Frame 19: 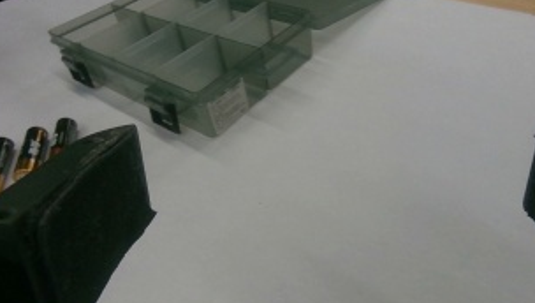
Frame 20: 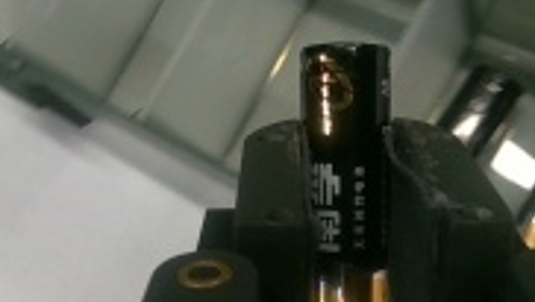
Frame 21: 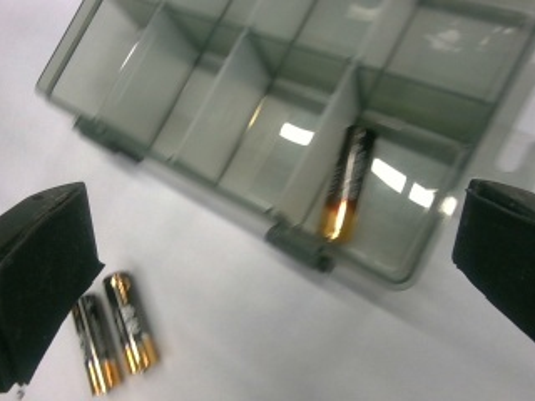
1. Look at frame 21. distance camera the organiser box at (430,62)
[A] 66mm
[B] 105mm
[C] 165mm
C
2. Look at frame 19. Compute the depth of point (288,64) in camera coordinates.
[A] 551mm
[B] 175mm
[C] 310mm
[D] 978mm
C
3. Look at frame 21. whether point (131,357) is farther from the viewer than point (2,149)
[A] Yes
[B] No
B
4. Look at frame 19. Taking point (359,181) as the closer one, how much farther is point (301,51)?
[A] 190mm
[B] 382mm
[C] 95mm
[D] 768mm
C
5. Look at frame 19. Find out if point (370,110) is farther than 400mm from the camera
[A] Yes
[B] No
B
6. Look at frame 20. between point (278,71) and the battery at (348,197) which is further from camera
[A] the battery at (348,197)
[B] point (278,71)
B
